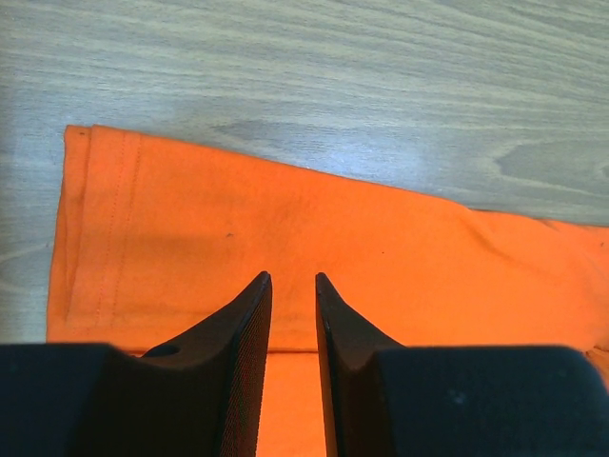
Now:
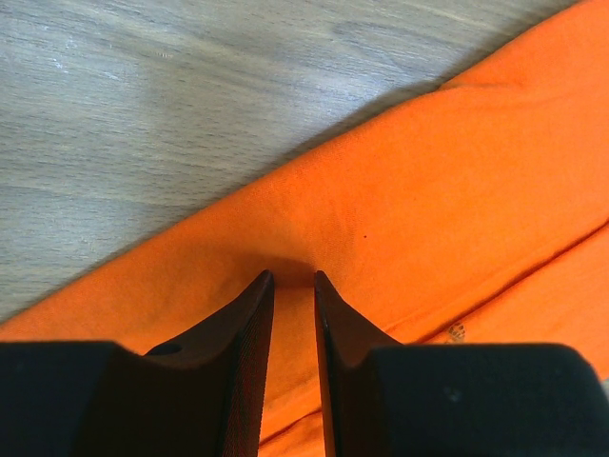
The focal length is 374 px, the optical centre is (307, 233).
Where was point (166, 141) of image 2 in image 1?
hidden
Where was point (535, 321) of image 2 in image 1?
hidden
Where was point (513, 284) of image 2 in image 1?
hidden
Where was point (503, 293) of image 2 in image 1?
hidden
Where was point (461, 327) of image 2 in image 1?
hidden
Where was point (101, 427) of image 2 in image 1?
on the gripper
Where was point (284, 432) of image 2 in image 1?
out of view
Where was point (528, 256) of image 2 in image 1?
hidden
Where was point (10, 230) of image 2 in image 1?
hidden
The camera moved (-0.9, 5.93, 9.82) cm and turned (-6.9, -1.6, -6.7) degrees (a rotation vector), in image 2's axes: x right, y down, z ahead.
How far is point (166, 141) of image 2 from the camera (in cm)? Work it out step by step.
Match in image 1: hidden, so can't triangulate
Estimated depth ≈ 12.6 cm
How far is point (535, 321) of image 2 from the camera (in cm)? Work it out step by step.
Match in image 1: hidden, so can't triangulate
Estimated depth ≈ 19.8 cm
